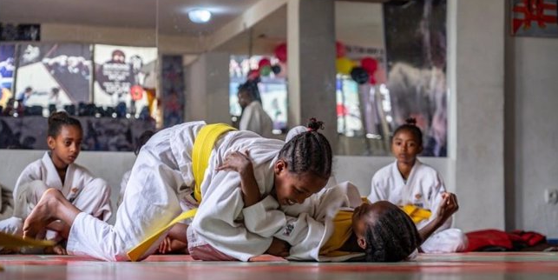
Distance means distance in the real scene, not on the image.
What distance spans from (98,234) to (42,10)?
3767 millimetres

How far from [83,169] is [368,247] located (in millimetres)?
3197

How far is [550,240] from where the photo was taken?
342 inches

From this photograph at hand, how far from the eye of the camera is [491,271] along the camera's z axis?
320cm

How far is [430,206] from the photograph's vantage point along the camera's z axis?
7.02 metres

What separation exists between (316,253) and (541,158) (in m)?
5.63

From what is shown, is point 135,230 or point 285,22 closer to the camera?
point 135,230

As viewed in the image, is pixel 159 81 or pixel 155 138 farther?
pixel 159 81

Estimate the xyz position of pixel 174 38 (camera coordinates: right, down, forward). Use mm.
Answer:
(-855, -830, 8077)

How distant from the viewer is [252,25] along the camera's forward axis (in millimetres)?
8391

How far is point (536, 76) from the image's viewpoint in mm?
9128

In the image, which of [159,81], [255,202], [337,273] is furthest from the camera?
[159,81]

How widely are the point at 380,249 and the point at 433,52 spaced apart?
5.16m

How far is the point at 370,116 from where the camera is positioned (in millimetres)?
8790

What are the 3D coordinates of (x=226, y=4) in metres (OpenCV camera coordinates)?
(-0.44, -1.13, 8.27)

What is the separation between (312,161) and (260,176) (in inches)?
8.9

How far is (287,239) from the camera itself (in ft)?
13.0

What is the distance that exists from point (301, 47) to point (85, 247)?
14.4 feet

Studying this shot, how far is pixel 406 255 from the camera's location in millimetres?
4098

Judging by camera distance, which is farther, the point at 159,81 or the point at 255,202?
the point at 159,81

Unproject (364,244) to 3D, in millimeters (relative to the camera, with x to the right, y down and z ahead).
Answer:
(350, 426, 4012)

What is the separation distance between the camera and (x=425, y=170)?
23.5ft

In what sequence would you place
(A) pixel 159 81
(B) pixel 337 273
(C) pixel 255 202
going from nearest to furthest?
(B) pixel 337 273 → (C) pixel 255 202 → (A) pixel 159 81
